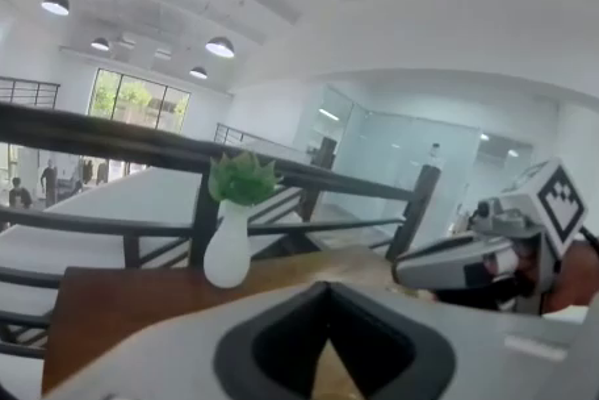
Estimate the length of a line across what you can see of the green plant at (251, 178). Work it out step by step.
Actual span: about 13.0 cm
Opposite edges: (211, 172), (276, 183)
Span in the image = sqrt((276 - 211)^2 + (183 - 172)^2) = 66 px
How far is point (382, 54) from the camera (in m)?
2.011
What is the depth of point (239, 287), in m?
0.421
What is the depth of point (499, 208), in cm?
16.0
